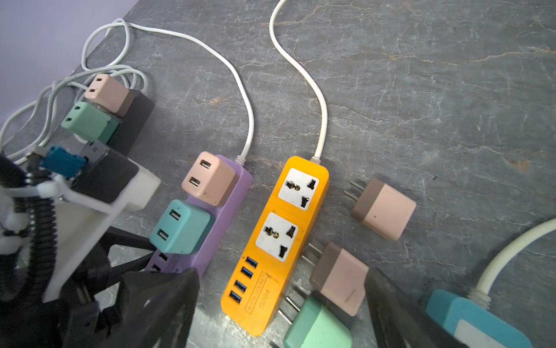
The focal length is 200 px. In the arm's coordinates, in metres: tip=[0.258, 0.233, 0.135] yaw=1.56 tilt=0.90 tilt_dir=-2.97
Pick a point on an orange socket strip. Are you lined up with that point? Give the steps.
Orange socket strip: pixel (255, 289)
Spot straight below the gripper: (306, 268)
Error right in the picture ≈ -0.044 m
Error up in the picture ≈ -0.015 m
Picture right, in the arm's axes = (cos(yaw), sin(yaw)) = (cos(1.56), sin(1.56)) = (0.011, 1.000)
Picture up, in the arm's axes = (-sin(yaw), cos(yaw)) = (-1.000, 0.011)
Move = error right · picture right + error up · picture up = -0.044 · (0.011, 1.000) + (-0.015) · (-1.000, 0.011) = (0.015, -0.044) m
New position = tip + move = (0.258, 0.233) + (0.015, -0.044) = (0.273, 0.189) m
Length of the move = √(0.015² + (-0.044)²) = 0.046 m
Lined up (within 0.02 m)? 0.046 ≥ 0.02, so no
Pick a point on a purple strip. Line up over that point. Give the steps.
Purple strip: pixel (176, 264)
Spot straight below the gripper: (306, 268)
Error right in the picture ≈ -0.132 m
Error up in the picture ≈ 0.005 m
Picture right, in the arm's axes = (cos(yaw), sin(yaw)) = (cos(1.56), sin(1.56)) = (0.011, 1.000)
Picture up, in the arm's axes = (-sin(yaw), cos(yaw)) = (-1.000, 0.011)
Move = error right · picture right + error up · picture up = -0.132 · (0.011, 1.000) + 0.005 · (-1.000, 0.011) = (-0.006, -0.132) m
New position = tip + move = (0.258, 0.233) + (-0.006, -0.132) = (0.252, 0.101) m
Length of the move = √((-0.006)² + (-0.132)²) = 0.132 m
Lined up before the move (within 0.02 m)? 0.132 ≥ 0.02, so no
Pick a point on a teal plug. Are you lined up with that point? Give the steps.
Teal plug: pixel (182, 228)
Spot straight below the gripper: (306, 268)
Error right in the picture ≈ -0.098 m
Error up in the picture ≈ 0.032 m
Picture right, in the arm's axes = (cos(yaw), sin(yaw)) = (cos(1.56), sin(1.56)) = (0.011, 1.000)
Picture up, in the arm's axes = (-sin(yaw), cos(yaw)) = (-1.000, 0.011)
Move = error right · picture right + error up · picture up = -0.098 · (0.011, 1.000) + 0.032 · (-1.000, 0.011) = (-0.033, -0.098) m
New position = tip + move = (0.258, 0.233) + (-0.033, -0.098) = (0.225, 0.135) m
Length of the move = √((-0.033)² + (-0.098)²) = 0.103 m
Lined up (within 0.02 m)? 0.103 ≥ 0.02, so no
